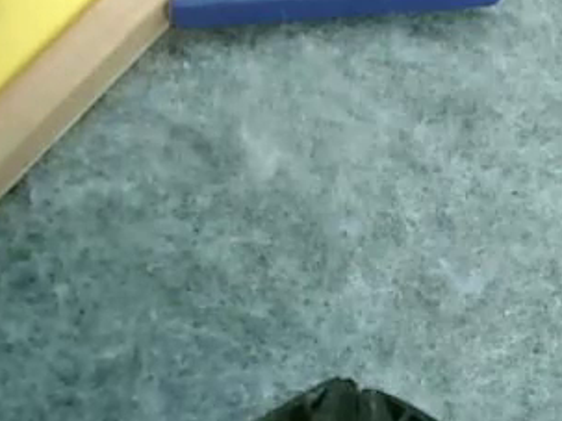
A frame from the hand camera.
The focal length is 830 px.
The depth of pixel [549, 106] is 16.7 cm.
The depth of pixel [88, 45] is 16.3 cm.
The depth of pixel [191, 201] is 16.1 cm.
The depth of pixel [377, 195] is 16.1 cm.
The depth of pixel [229, 62] is 17.1 cm.
The depth of pixel [175, 123] is 16.7 cm.
The camera sees pixel [516, 338] at a depth of 15.2 cm.
Measured in 3D, the distance from pixel [516, 338] to pixel [549, 106] is 4.9 cm.
